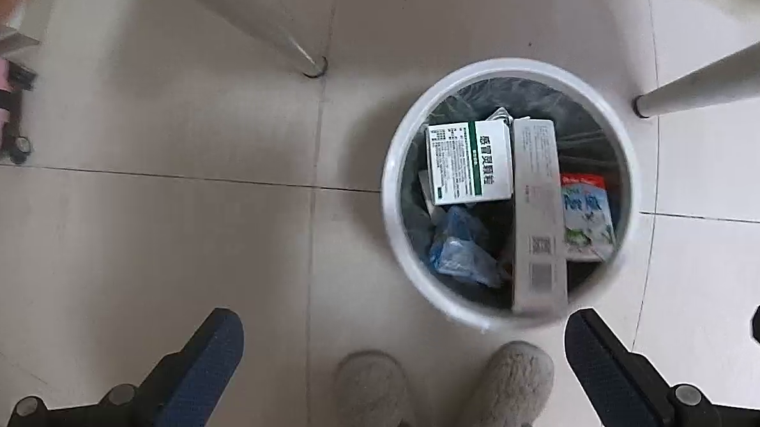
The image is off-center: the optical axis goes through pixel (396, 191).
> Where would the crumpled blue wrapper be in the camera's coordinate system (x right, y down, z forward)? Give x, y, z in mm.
59, 52, 385
